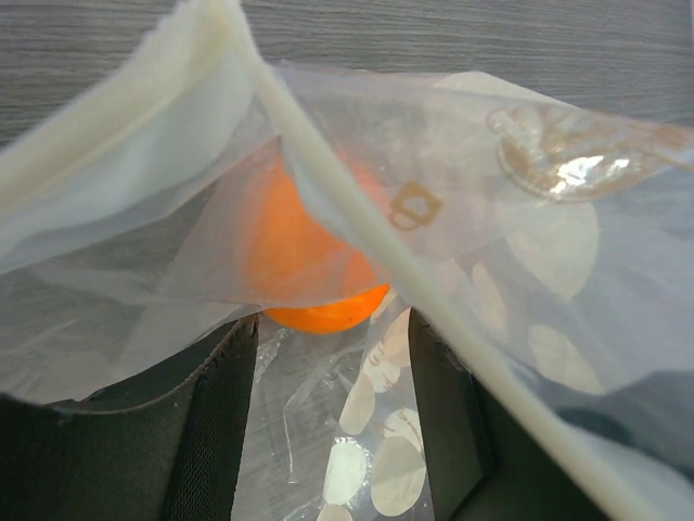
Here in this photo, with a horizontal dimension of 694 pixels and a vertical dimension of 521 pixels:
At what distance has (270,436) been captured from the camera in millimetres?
229

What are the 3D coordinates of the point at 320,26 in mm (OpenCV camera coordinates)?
(-16, -136, 244)

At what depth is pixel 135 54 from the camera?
195mm

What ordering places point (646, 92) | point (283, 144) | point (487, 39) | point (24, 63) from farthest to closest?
point (646, 92) > point (487, 39) > point (283, 144) > point (24, 63)

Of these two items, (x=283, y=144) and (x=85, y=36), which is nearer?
(x=85, y=36)

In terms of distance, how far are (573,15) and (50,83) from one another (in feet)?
1.327

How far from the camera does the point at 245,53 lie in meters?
0.226

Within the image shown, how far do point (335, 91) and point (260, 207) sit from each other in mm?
90

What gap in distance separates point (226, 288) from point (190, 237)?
3.2 cm

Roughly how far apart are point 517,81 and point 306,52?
18.5 centimetres

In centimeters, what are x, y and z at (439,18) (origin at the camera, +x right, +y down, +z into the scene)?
(6.3, -16.8, 29.1)

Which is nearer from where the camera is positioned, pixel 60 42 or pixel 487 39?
pixel 60 42

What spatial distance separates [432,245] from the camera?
28.9 centimetres

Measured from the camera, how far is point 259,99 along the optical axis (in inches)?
9.22

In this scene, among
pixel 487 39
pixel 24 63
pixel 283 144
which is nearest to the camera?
pixel 24 63

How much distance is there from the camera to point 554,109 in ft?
1.176

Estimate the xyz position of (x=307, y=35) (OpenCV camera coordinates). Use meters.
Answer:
(-0.023, -0.129, 0.240)

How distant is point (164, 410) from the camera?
74 millimetres

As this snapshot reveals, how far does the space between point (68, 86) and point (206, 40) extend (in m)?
0.070

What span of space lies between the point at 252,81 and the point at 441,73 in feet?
0.448

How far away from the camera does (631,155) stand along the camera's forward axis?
42.3 centimetres

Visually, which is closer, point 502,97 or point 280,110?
point 280,110

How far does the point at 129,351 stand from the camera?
0.645 feet
